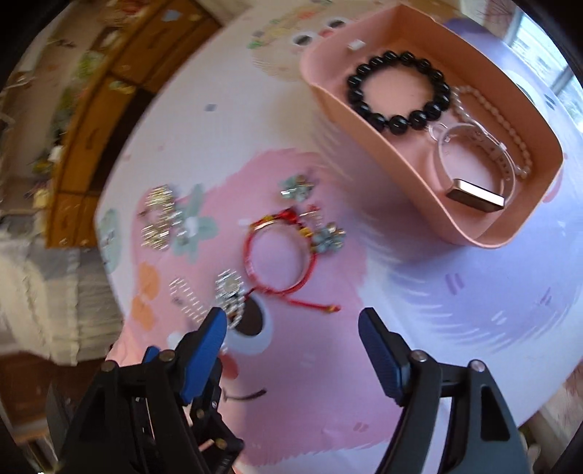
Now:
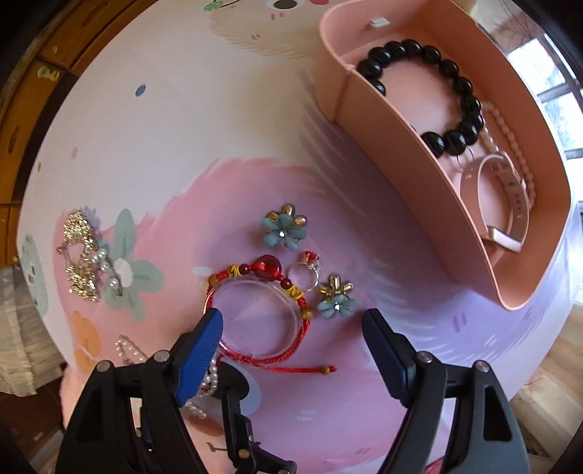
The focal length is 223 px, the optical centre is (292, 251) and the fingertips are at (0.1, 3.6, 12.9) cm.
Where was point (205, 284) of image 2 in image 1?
[246, 230]
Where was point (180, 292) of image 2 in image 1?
[228, 238]
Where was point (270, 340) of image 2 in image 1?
[288, 273]
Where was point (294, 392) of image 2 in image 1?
[301, 331]
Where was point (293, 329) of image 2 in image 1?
[304, 263]
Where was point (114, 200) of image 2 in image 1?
[190, 178]
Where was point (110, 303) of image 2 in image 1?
[175, 251]
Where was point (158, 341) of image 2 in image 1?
[206, 277]
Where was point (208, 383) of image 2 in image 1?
[235, 311]
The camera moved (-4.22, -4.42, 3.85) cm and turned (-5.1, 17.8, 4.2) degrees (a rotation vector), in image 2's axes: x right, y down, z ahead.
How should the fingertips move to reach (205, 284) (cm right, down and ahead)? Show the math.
Match in image 1: (246, 230)
Lens distortion: small
Corrected for the turn = (246, 230) rotated by (5.1, -17.8, -4.2) degrees = (162, 212)
Shift in y = 212 - 284 = -72 px
Pixels from centre = 212 - 251 = -39 px
Depth = (focal length * move down - pixels from centre * move ahead) / shift = (223 * (-4.42) - (-39) * 3.85) / (-72) = (-985.66 - (-150.15)) / (-72) = -835.51 / (-72) = 11.6 cm
Right of the camera: about -4.8 cm
Down from the camera: about 1.9 cm
From the fingertips = (right, down, depth) - fingertips = (-4.8, 1.9, 11.6) - (0.1, 3.6, 12.9) = (-4.9, -1.7, -1.3) cm
Between the fingers? no
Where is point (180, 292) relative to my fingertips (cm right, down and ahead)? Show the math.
Match in image 1: (228, 238)
Lens distortion: significant, but it mostly cancels in the depth
Corrected for the turn = (228, 238) rotated by (5.1, -17.8, -4.2) degrees = (140, 222)
Shift in y = 222 - 292 = -70 px
Pixels from centre = 222 - 251 = -29 px
Depth = (focal length * move down - pixels from centre * move ahead) / shift = (223 * (-4.42) - (-29) * 3.85) / (-70) = (-985.66 - (-111.65)) / (-70) = -874.01 / (-70) = 12.5 cm
Right of the camera: about -7.0 cm
Down from the camera: about 2.6 cm
From the fingertips = (right, down, depth) - fingertips = (-7.0, 2.6, 12.5) - (0.1, 3.6, 12.9) = (-7.1, -1.0, -0.4) cm
Between the fingers? no
